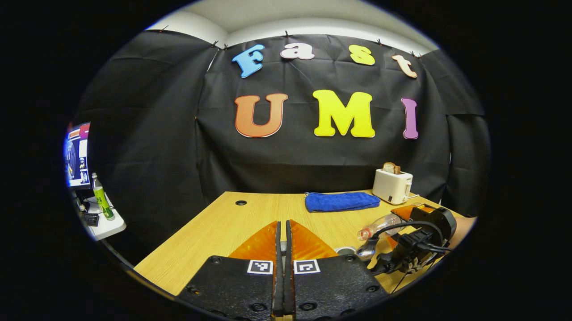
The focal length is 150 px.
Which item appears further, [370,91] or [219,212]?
[370,91]

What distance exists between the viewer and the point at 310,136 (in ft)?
2.31

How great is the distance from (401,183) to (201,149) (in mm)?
1061

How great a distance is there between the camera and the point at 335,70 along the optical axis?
65.1 cm

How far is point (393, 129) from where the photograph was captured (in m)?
0.63

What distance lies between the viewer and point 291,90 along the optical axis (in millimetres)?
718

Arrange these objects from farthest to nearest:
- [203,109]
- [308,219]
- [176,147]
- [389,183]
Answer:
[203,109]
[176,147]
[389,183]
[308,219]

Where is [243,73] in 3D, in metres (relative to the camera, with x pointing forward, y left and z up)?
(0.738, 0.266, 0.676)

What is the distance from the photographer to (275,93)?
0.73m

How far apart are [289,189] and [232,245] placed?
481 mm

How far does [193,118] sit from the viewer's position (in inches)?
26.98

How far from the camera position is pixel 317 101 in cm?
69.0

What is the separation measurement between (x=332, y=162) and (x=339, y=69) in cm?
65.8

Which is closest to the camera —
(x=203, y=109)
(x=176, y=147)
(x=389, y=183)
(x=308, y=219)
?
(x=308, y=219)

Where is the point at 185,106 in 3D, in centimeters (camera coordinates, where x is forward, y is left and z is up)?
(61.7, 56.6, 37.1)

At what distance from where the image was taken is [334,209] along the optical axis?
0.53m

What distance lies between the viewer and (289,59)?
27.32 inches

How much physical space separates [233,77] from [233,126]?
41.7 centimetres

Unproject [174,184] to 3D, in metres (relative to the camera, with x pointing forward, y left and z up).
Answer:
(0.594, 0.587, -0.128)

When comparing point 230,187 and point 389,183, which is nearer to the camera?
point 389,183

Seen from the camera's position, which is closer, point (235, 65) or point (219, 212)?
point (219, 212)

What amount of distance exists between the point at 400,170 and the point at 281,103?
2.771 ft

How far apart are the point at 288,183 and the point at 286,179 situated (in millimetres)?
28
